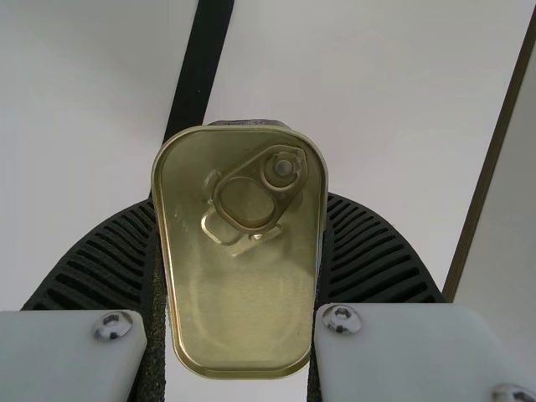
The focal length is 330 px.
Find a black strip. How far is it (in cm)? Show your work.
Location: (207, 62)
Edges: (181, 66), (215, 75)
Span in pixels = sqrt((215 - 181)^2 + (75 - 66)^2) = 35 px
True span: about 2.4 cm
Distance from the camera = focal length * true span / span in pixels = 330 * 2.4 / 35 = 22.6 cm
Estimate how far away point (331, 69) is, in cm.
26.6
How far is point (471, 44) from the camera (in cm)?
30.7
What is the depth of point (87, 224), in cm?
22.8
